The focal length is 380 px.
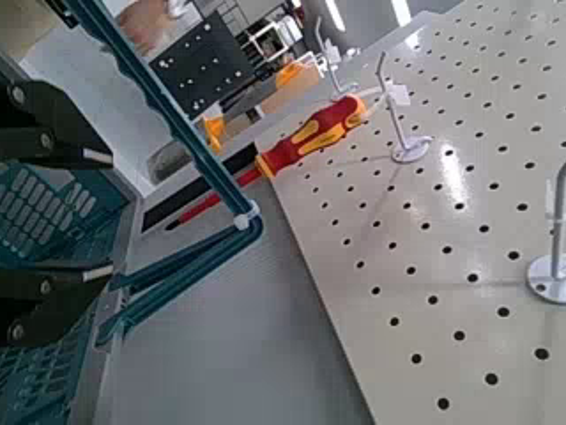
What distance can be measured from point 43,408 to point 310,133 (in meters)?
0.26

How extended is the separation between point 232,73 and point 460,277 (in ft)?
15.80

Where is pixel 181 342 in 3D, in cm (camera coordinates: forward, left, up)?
(38.4, 10.4, -13.3)

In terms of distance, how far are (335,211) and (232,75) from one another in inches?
185.01

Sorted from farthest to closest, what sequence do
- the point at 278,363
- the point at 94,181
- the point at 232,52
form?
1. the point at 232,52
2. the point at 94,181
3. the point at 278,363

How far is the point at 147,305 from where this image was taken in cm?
23.6

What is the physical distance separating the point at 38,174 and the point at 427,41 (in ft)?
1.53

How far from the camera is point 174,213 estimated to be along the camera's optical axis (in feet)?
1.89

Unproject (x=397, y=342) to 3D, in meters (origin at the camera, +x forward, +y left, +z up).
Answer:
(0.248, -0.073, -0.084)

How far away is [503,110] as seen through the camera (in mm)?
339

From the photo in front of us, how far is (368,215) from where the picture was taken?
0.34 metres

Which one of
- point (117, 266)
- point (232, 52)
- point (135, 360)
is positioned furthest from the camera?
point (232, 52)

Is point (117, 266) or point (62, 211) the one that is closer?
point (117, 266)

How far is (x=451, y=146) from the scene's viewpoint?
0.34 m

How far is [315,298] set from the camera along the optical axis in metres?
0.34

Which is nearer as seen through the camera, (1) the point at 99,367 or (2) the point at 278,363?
(1) the point at 99,367

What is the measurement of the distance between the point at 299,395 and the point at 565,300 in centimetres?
18.2

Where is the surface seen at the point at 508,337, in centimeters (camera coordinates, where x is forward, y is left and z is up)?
(21.8, -12.7, -7.1)

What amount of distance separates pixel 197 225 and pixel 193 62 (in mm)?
4405

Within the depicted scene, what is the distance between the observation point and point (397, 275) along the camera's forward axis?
0.28 m

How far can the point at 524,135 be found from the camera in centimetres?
30.9

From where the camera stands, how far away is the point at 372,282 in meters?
0.29
